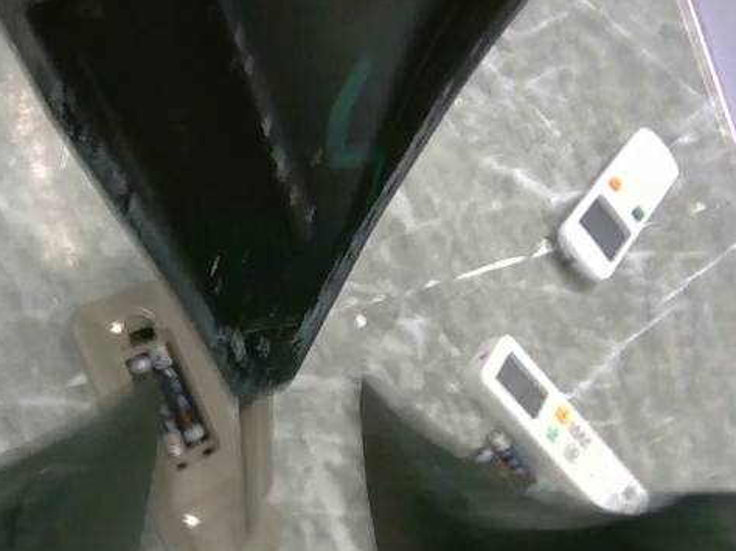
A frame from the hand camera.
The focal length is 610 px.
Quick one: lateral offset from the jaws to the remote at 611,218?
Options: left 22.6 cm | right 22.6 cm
right 22.6 cm
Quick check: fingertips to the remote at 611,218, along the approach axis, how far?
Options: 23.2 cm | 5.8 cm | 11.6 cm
23.2 cm
